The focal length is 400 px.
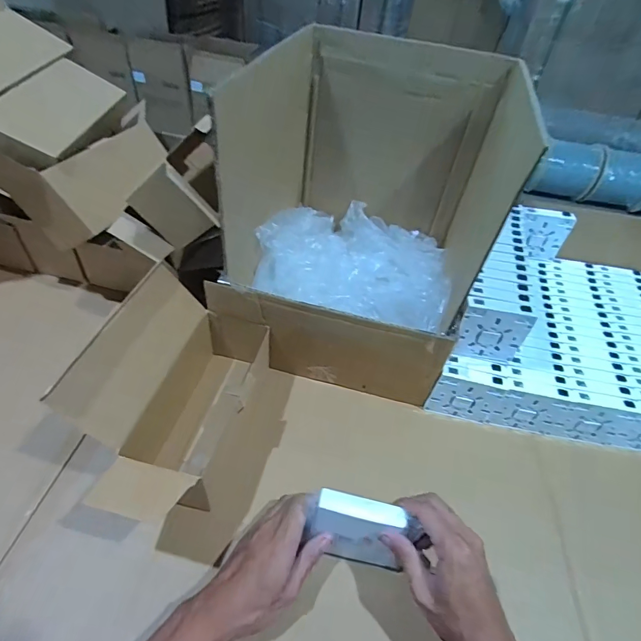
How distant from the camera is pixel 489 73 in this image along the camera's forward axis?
1.782 feet

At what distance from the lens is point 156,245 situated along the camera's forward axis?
20.56 inches

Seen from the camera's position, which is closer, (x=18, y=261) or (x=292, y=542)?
(x=292, y=542)

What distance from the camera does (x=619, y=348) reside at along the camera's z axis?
1.940ft

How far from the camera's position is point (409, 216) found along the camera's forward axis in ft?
2.324

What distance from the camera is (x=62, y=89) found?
569 millimetres

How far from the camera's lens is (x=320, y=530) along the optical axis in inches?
16.35

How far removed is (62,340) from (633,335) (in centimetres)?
84.9

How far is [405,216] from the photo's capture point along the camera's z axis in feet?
2.327

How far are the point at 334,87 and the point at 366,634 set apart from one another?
0.682 m

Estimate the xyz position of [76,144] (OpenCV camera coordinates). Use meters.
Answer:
(-0.327, -0.236, 0.538)

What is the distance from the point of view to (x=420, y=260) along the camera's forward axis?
0.633m

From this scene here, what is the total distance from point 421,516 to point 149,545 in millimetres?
288

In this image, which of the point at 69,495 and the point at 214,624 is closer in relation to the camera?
the point at 214,624

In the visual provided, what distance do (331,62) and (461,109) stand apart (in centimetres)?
19.8

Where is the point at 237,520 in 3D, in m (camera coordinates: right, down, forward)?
(-0.094, 0.227, 0.455)

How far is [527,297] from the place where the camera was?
509mm

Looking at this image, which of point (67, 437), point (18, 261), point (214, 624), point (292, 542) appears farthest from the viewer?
point (18, 261)

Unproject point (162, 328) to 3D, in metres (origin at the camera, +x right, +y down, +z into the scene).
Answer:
(-0.185, 0.010, 0.470)

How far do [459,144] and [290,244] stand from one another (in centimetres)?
30.0

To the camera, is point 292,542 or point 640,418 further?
point 640,418

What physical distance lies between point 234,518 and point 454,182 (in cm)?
58.5

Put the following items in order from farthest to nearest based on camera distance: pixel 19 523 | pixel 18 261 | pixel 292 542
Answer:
pixel 18 261
pixel 19 523
pixel 292 542
